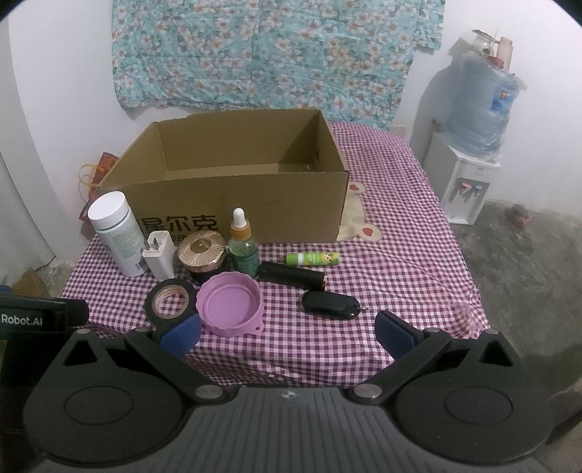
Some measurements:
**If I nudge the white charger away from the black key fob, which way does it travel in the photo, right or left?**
left

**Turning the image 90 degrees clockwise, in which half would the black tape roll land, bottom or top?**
top

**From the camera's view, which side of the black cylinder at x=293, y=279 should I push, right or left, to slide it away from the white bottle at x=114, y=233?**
left

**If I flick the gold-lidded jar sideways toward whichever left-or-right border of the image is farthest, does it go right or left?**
right

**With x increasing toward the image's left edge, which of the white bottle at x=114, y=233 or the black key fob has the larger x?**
the white bottle

